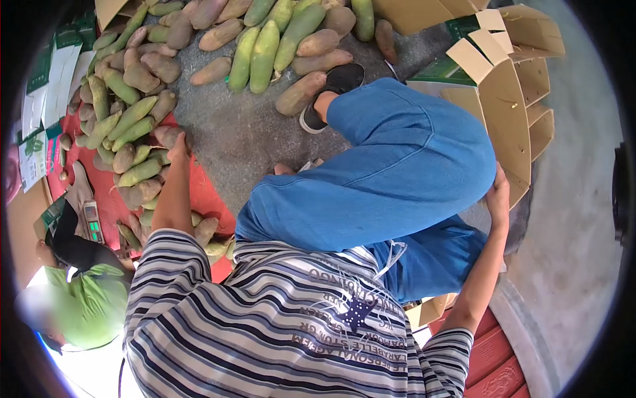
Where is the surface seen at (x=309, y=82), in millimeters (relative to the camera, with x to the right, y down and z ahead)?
(-19, -278, 452)

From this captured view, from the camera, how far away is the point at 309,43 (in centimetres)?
36.4

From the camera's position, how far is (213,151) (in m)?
0.588

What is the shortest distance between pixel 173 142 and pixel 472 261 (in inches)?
32.45

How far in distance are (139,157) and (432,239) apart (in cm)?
85.9

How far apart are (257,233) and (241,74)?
40.9cm

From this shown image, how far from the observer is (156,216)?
0.905 ft

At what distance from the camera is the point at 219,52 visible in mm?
438

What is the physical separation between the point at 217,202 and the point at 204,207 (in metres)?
0.062

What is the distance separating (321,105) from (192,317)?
461mm

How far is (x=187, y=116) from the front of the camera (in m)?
0.513

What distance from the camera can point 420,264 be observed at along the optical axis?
0.383m

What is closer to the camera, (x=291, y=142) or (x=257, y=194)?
(x=257, y=194)

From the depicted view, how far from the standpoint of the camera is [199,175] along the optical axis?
2.035 ft

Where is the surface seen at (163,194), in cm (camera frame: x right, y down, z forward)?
(-29.6, -0.1, 31.3)

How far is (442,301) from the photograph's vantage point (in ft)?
2.612

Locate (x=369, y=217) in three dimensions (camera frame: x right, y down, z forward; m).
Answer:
(0.059, 0.025, 0.221)

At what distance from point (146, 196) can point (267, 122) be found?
470 mm

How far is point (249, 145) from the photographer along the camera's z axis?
1.949 ft
